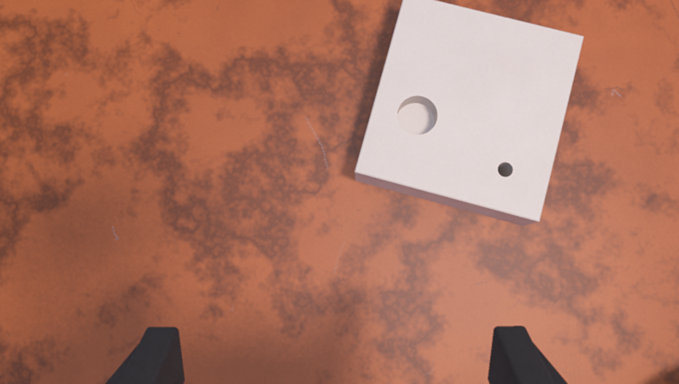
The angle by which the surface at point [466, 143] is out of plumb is 90°.
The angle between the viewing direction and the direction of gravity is 8°.
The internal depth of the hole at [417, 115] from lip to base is 0.4 inches.
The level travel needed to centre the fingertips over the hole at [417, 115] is 3.3 inches.
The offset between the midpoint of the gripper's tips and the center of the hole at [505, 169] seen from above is 3.3 inches.
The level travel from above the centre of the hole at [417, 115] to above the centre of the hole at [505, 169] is 1.6 inches.
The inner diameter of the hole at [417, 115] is 0.6 inches.
